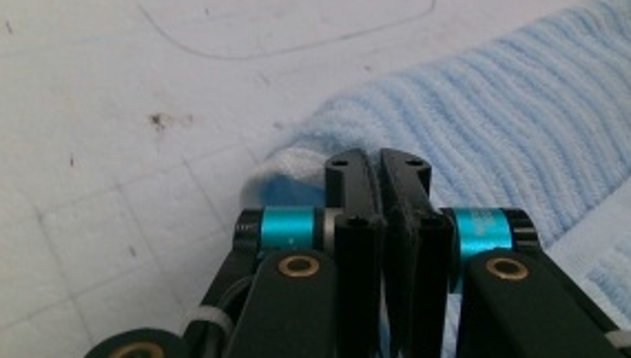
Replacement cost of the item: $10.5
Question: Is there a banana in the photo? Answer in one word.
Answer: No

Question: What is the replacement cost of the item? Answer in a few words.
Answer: $10.5

Question: Which is further off, the point at (178, 113) or the point at (326, 259)?
Answer: The point at (178, 113).

Question: Depth to the point at (375, 58), please.
Answer: Around 19.6 centimetres.

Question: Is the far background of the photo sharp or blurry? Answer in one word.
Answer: Blurry

Question: Which is farther out, the towel located at (541, 102) or the point at (149, 20)?
Answer: The towel located at (541, 102).

Question: Of the point at (578, 270) and the point at (63, 226), is the latter farther from the camera? (Y/N)
Answer: N.

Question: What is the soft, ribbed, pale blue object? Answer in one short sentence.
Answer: It is a towel.

